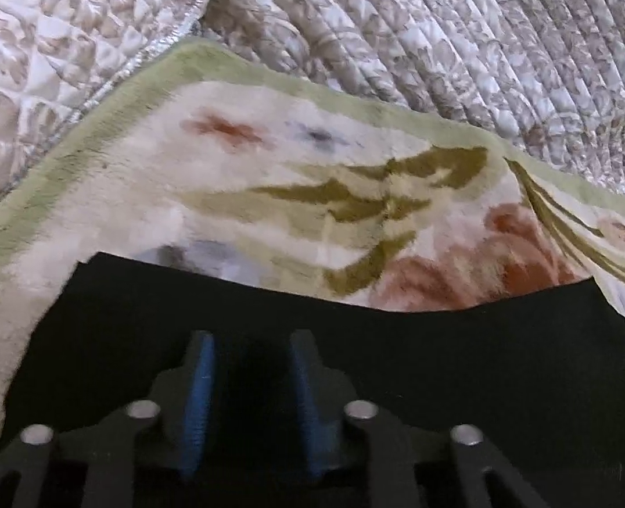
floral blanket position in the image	x=243, y=197
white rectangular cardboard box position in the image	not in this picture
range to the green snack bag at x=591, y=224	not visible
